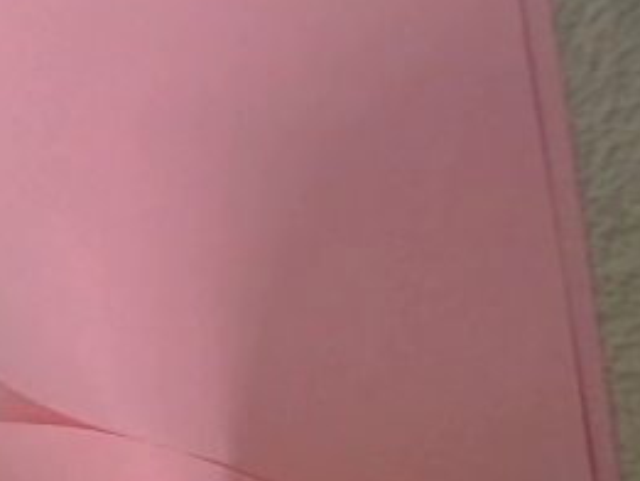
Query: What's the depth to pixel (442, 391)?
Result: 2.6 inches
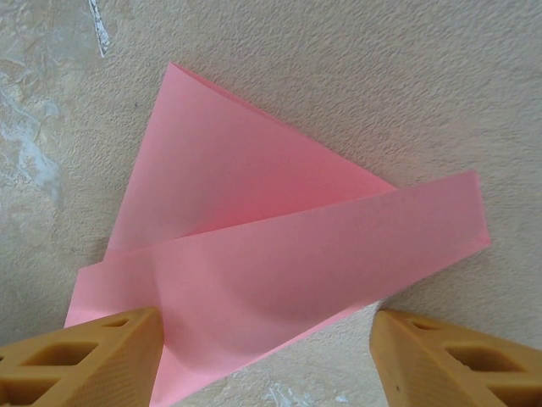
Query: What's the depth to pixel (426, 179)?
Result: 2.8 inches
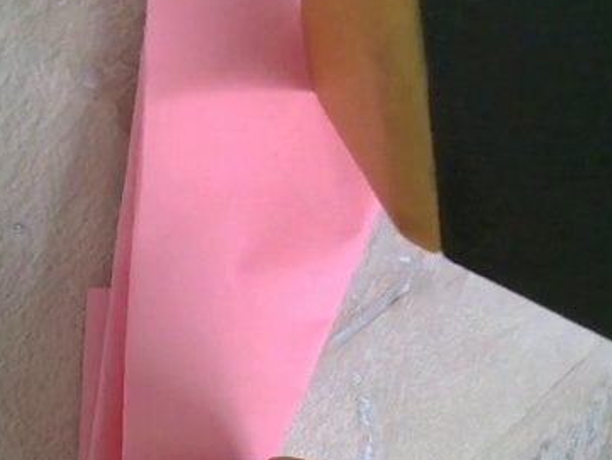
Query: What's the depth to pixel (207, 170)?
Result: 3.4 inches
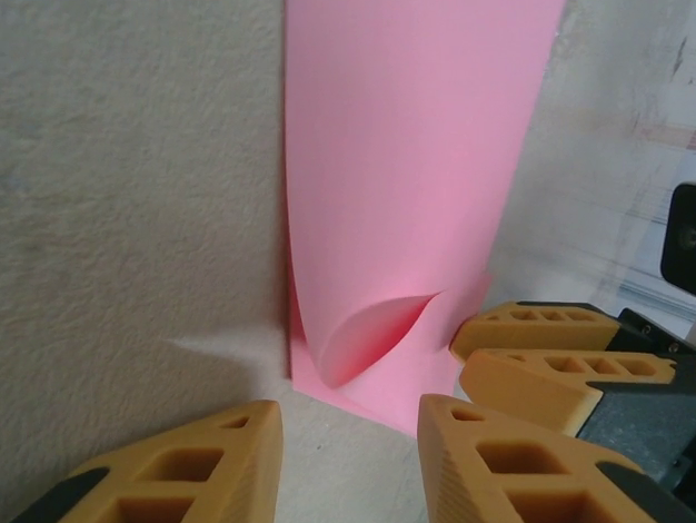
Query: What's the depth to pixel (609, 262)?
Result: 17.0 inches
